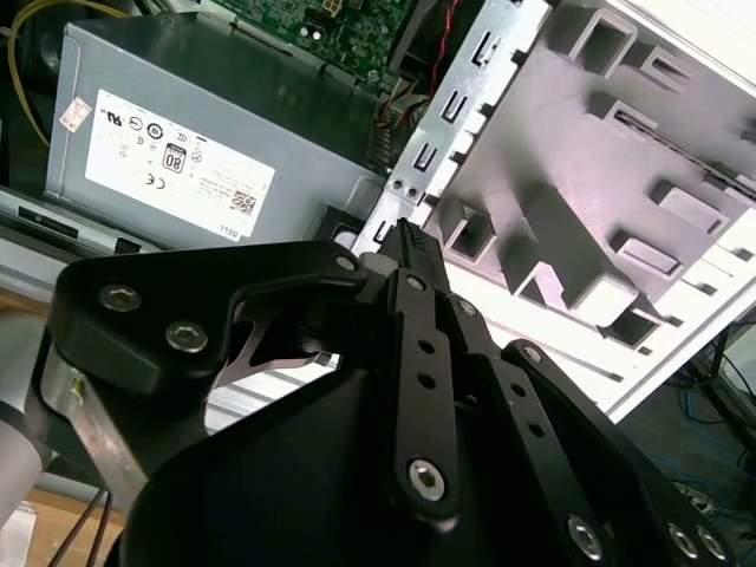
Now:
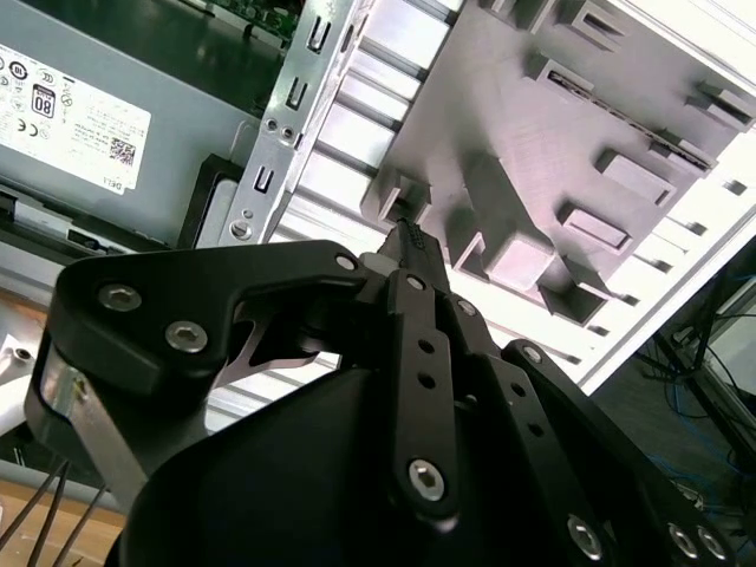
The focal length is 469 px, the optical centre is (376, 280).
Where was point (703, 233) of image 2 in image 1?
[750, 258]
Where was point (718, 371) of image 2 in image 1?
[732, 377]
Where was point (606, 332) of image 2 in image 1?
[649, 351]
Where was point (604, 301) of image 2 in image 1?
[656, 326]
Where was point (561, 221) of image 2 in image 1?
[615, 249]
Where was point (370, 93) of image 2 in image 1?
hidden
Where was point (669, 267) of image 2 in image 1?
[713, 290]
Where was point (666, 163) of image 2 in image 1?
[720, 195]
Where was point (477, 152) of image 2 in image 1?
[537, 184]
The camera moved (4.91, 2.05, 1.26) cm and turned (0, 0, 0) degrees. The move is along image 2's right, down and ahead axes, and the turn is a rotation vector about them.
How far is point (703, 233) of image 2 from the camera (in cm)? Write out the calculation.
Same point in image 1: (750, 258)
Lens distortion: small
Without the rotation = (750, 258) rotated by (0, 0, 0) degrees = (750, 258)
Shift in x = 750 - 703 = 47 px
Pixels from centre = 750 - 376 = 374 px
Depth = (focal length * move right - pixels from centre * move ahead) / shift = (469 * 4.91 - 374 * 1.26) / 47 = (2302.79 - 471.24) / 47 = 1831.55 / 47 = 39.0 cm
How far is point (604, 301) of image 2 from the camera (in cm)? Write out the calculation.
Same point in image 1: (656, 326)
Lens distortion: small
Without the rotation = (656, 326) rotated by (0, 0, 0) degrees = (656, 326)
Shift in x = 656 - 604 = 52 px
Pixels from centre = 656 - 376 = 280 px
Depth = (focal length * move right - pixels from centre * move ahead) / shift = (469 * 4.91 - 280 * 1.26) / 52 = (2302.79 - 352.8) / 52 = 1949.99 / 52 = 37.5 cm
